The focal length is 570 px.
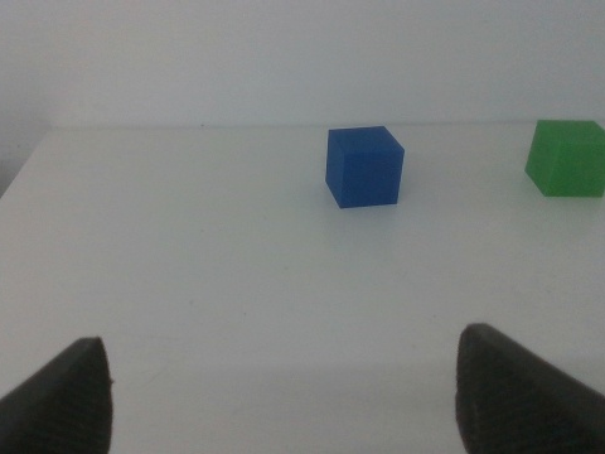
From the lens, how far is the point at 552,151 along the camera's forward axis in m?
0.49

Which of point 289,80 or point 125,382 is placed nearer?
point 125,382

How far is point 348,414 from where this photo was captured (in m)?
0.30

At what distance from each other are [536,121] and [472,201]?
21.9cm

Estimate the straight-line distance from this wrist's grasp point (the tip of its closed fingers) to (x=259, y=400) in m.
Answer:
0.20

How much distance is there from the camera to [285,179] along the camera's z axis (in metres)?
0.53

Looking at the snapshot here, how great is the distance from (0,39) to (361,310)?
0.46 m

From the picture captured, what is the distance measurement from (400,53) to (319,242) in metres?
0.27

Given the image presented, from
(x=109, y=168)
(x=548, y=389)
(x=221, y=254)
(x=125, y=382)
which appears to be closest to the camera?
(x=548, y=389)

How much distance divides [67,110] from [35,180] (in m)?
0.12

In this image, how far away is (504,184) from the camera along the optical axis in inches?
20.95

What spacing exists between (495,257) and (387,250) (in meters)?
0.08

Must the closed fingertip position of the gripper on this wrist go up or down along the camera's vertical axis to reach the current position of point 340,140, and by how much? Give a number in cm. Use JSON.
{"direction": "up", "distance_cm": 10.3}

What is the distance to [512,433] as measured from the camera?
0.317ft

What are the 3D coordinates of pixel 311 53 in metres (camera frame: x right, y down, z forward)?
(0.010, -0.180, 0.594)

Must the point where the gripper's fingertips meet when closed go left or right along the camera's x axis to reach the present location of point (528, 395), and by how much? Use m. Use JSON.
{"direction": "right", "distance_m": 0.038}

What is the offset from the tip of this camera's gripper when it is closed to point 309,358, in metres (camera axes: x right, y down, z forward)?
(0.007, 0.046, 0.214)

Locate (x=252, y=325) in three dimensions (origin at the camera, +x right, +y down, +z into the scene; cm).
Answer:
(-3.1, 6.2, 35.6)

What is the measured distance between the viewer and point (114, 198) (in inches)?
19.29

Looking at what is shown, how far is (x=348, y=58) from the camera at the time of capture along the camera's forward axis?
60.1 cm

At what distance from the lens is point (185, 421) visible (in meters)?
0.29

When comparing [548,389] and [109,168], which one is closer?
[548,389]

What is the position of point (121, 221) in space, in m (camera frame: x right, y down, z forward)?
(-0.147, -0.005, 0.458)

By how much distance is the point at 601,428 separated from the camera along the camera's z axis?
78 millimetres

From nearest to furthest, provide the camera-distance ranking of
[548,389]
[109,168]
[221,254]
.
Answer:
1. [548,389]
2. [221,254]
3. [109,168]

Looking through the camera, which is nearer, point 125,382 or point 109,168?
point 125,382

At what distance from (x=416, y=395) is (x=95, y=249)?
253 mm
